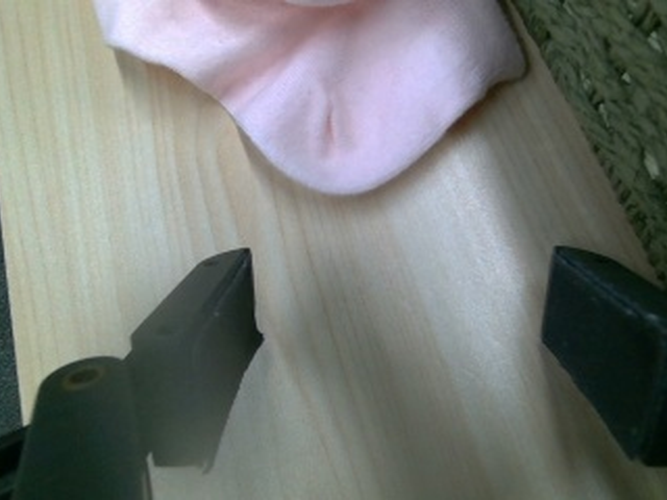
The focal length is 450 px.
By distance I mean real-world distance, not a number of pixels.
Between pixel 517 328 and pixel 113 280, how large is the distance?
0.354 ft

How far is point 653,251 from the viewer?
0.323 feet

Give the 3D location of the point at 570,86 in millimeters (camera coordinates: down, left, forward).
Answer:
(-41, -59, 108)

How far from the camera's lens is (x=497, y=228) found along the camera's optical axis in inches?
4.37

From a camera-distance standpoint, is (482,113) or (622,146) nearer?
(622,146)

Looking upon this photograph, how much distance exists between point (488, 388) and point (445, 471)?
2.1cm

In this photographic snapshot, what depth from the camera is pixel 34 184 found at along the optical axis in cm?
14.2

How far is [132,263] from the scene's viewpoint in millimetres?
130

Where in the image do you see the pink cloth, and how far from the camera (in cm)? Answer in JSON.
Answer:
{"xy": [336, 94], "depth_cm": 12.2}

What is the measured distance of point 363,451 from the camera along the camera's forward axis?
4.16 inches

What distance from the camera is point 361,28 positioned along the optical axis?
0.125 meters

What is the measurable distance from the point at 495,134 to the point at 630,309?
0.210 ft

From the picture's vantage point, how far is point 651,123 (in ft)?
0.279

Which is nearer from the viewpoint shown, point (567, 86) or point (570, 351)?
point (570, 351)

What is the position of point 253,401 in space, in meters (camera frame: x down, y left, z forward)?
(0.038, 0.020, 0.114)

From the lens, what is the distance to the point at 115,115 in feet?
0.465

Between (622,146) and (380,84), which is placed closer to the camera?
(622,146)

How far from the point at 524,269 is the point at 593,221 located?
0.021 metres
